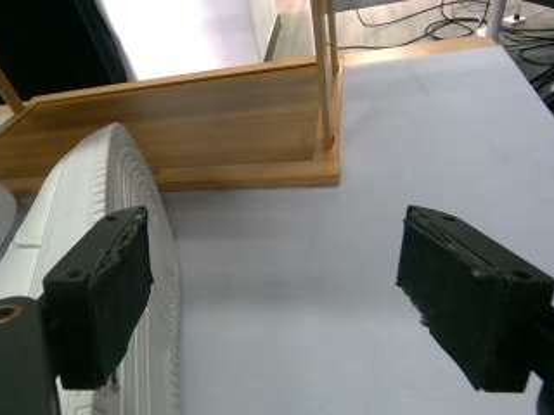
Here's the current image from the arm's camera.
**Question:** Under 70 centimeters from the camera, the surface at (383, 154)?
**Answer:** yes

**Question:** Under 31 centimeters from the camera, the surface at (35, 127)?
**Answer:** no

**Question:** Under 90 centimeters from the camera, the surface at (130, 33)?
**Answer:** no

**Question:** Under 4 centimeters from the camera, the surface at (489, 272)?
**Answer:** no

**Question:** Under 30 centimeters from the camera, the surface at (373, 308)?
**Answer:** yes

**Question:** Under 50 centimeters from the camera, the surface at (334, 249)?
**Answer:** yes

